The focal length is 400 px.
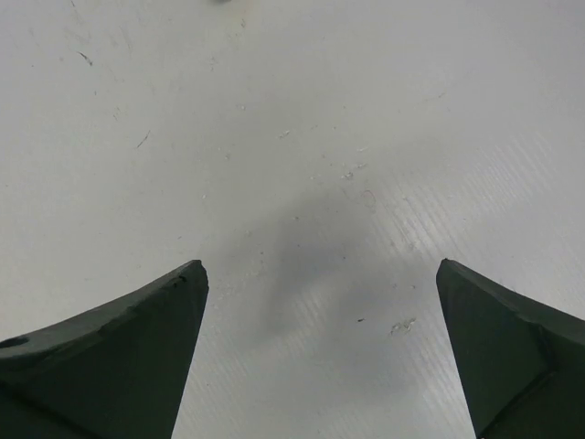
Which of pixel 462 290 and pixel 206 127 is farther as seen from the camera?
pixel 206 127

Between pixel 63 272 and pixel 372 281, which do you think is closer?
pixel 372 281

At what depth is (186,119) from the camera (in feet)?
0.83

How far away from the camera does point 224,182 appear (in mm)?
246

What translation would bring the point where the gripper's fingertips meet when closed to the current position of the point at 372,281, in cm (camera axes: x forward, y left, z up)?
(7.6, -3.5, -1.7)

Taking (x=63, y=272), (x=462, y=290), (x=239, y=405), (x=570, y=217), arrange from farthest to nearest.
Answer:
1. (x=63, y=272)
2. (x=239, y=405)
3. (x=570, y=217)
4. (x=462, y=290)

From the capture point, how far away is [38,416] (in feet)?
0.22

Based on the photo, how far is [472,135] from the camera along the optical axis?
0.721ft

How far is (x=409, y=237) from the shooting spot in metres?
0.22

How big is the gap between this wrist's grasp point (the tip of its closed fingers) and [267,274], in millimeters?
93

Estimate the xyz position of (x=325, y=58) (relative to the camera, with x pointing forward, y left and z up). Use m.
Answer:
(0.239, -0.021, 0.098)

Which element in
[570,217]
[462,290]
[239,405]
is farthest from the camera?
[239,405]

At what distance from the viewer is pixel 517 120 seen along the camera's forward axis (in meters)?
0.22

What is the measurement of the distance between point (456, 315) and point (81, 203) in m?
0.24

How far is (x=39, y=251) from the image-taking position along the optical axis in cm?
26.5

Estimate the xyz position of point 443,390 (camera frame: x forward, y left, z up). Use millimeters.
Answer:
(213, -85, -96)

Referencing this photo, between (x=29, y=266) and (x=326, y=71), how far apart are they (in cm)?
22.5

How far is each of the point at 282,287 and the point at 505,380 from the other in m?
0.15

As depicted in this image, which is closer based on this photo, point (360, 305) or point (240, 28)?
point (360, 305)

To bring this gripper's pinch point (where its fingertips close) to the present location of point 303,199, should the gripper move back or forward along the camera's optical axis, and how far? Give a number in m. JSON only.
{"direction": "forward", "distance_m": 0.087}

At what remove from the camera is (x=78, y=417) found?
7.7 centimetres

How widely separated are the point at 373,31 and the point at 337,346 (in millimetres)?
188

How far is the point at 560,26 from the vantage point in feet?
0.70

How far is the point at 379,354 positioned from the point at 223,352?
9.2 cm

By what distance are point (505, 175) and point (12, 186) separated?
1.014 feet

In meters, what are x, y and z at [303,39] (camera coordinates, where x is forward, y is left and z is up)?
(0.243, -0.007, 0.110)

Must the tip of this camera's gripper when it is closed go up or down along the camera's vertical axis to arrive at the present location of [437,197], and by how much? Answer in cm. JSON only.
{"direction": "up", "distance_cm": 3.2}
